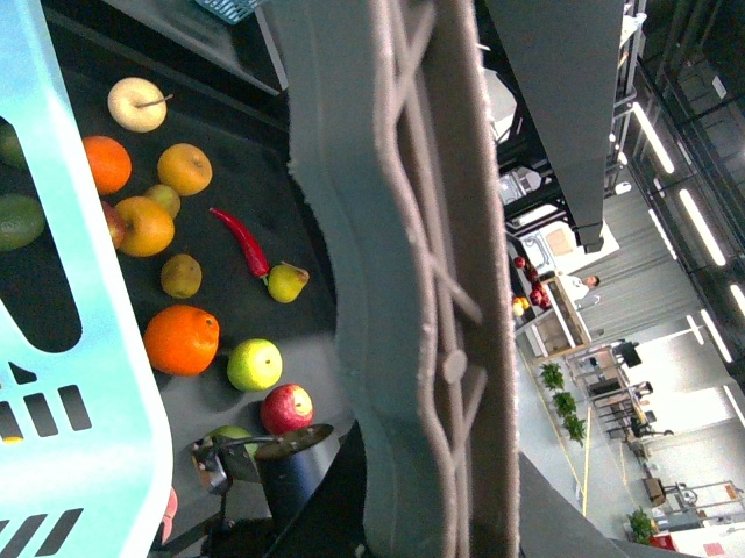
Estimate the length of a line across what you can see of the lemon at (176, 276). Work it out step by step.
Real span ≈ 5.4 cm
Edges: (161, 276), (201, 276)
Span in the image = 201 - 161 = 40 px
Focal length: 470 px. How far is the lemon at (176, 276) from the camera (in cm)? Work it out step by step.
Distance from the camera = focal length × real span / span in the image = 470 × 5.4 / 40 = 63.5 cm
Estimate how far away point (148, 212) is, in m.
0.599
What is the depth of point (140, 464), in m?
0.206
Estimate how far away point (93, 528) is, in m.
0.190
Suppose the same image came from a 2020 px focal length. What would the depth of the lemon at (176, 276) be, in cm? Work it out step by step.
Distance from the camera = focal length × real span / span in the image = 2020 × 5.4 / 40 = 272.7 cm
